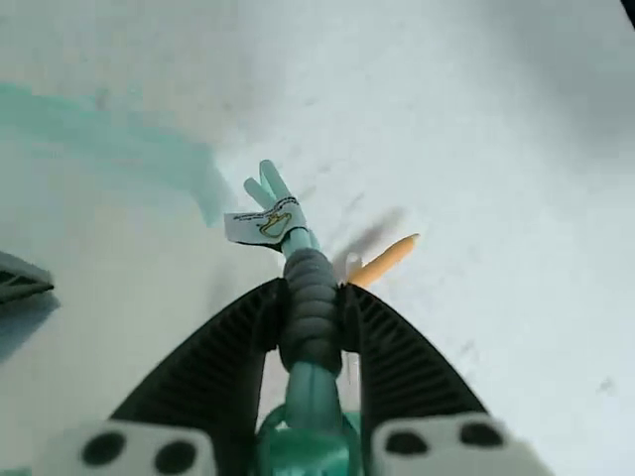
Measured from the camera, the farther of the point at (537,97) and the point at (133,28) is the point at (537,97).
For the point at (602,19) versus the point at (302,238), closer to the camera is the point at (302,238).
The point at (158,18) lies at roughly 26.2 cm from the camera.
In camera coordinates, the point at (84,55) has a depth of 25.7 cm.
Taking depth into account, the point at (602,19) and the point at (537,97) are 8.0 cm apart.
